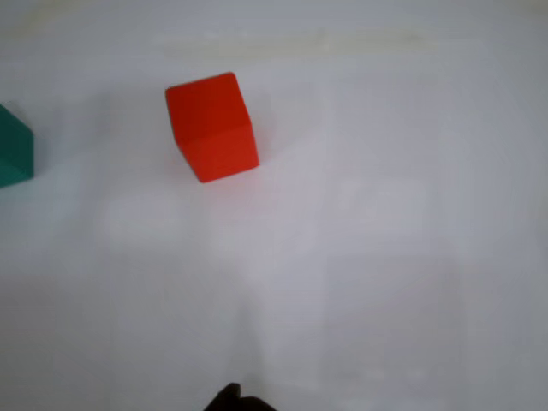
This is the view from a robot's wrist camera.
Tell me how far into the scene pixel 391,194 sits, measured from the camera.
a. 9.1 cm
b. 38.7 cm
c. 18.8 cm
c
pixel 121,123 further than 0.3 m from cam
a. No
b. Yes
a
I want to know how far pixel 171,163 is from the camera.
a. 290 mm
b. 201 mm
b
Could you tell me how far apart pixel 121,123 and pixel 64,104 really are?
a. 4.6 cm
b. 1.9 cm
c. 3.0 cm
a
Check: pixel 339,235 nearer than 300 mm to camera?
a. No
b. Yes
b
